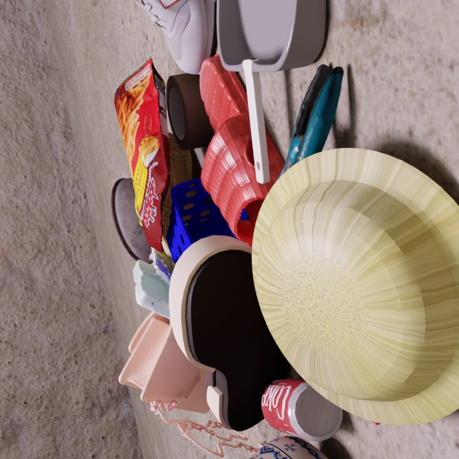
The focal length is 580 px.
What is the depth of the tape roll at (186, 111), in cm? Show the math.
Edges: (177, 74), (197, 148)
Real span across the view ≈ 9.6 cm
Span in the image = √((197 − 177)² + (148 − 74)²) = 77 px
Distance = focal length × real span / span in the image = 580 × 9.6 / 77 = 72.3 cm
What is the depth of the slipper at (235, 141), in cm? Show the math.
Edges: (214, 56), (250, 244)
Real span across the view ≈ 19.2 cm
Span in the image = √((250 − 214)² + (244 − 56)²) = 191 px
Distance = focal length × real span / span in the image = 580 × 19.2 / 191 = 58.3 cm
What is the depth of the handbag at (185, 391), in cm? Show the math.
Edges: (149, 313), (256, 452)
Real span across the view ≈ 22.5 cm
Span in the image = √((256 − 149)² + (452 − 313)²) = 175 px
Distance = focal length × real span / span in the image = 580 × 22.5 / 175 = 74.6 cm
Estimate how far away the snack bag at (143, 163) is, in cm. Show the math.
Edges: (143, 65), (160, 251)
Real span across the view ≈ 22.3 cm
Span in the image = √((160 − 143)² + (251 − 65)²) = 187 px
Distance = focal length × real span / span in the image = 580 × 22.3 / 187 = 69.2 cm
